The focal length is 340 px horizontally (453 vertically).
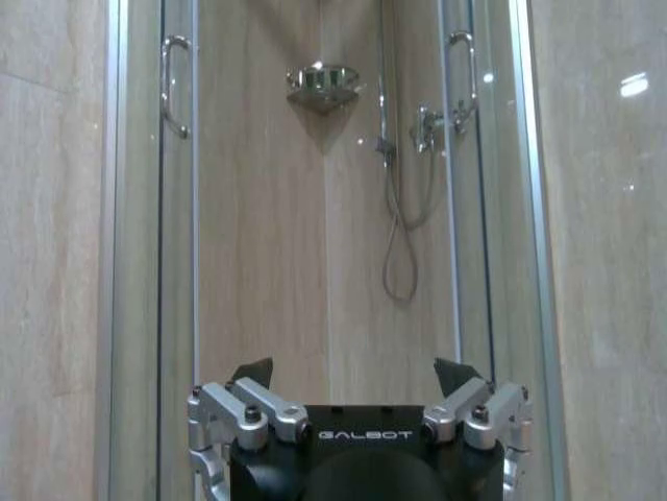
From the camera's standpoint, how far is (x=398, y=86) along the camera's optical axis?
1308mm

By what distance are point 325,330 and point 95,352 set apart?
85.8cm

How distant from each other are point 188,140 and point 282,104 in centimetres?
83.6

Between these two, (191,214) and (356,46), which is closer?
(191,214)

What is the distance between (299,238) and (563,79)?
1.00 meters

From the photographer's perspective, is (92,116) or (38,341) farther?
(92,116)

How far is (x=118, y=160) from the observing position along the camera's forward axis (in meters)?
0.97

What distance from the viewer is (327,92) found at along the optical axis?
4.876 ft

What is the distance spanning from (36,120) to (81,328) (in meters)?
0.42

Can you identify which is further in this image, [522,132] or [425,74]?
[425,74]

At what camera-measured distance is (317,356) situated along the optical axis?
147.8 cm

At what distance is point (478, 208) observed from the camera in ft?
2.18

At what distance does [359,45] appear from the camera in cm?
147.2

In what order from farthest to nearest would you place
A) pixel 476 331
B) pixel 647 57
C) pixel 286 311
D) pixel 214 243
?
pixel 286 311
pixel 214 243
pixel 647 57
pixel 476 331

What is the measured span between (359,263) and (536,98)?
0.75 metres

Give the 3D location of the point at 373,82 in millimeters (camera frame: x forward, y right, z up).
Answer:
(1406, 164, 538)

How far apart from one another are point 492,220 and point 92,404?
3.938 ft

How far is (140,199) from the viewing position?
39.69 inches

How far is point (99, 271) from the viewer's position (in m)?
0.95

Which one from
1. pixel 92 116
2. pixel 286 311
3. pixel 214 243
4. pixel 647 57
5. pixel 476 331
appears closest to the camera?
pixel 476 331

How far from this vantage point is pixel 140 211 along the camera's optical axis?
100.5 cm

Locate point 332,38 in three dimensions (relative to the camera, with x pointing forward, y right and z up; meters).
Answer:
(1.589, -0.005, 0.766)

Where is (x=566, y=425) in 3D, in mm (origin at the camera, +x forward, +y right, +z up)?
(881, 612, -334)
